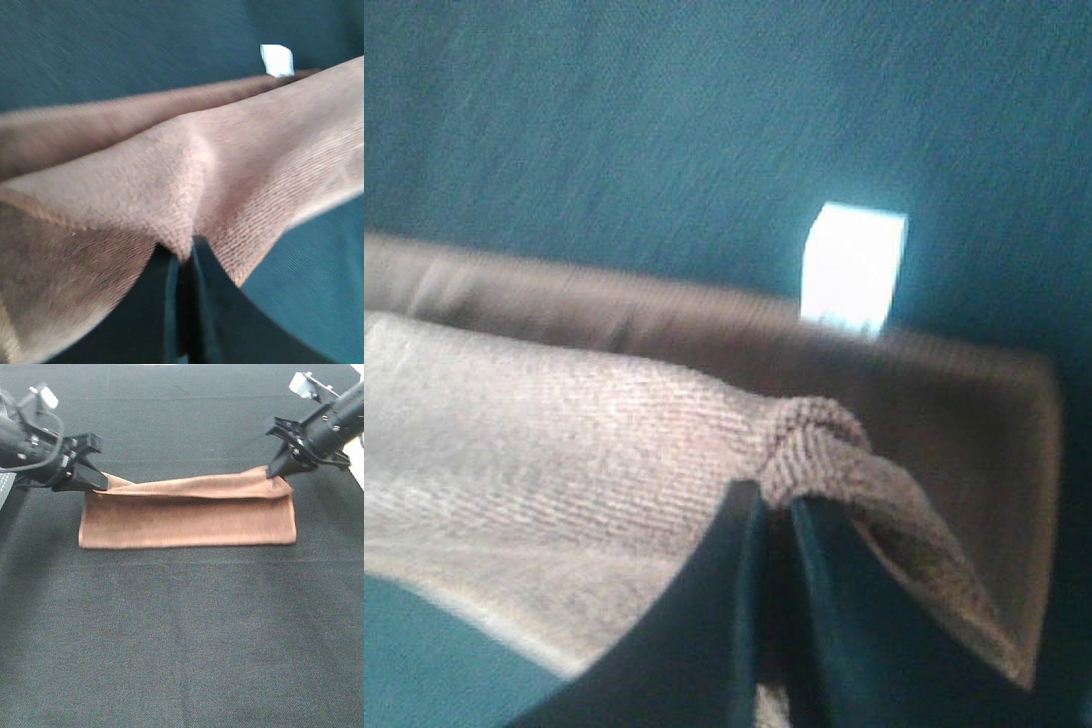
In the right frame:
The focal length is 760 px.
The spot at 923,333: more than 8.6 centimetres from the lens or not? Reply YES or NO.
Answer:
YES
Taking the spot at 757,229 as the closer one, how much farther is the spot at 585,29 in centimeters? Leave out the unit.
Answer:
3.7
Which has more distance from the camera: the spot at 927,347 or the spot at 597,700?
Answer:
spot at 927,347
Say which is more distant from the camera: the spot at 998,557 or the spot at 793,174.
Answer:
spot at 793,174
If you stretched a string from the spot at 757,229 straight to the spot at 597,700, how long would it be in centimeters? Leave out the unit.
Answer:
16.8
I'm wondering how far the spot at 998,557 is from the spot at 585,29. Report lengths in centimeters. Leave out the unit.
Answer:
20.8
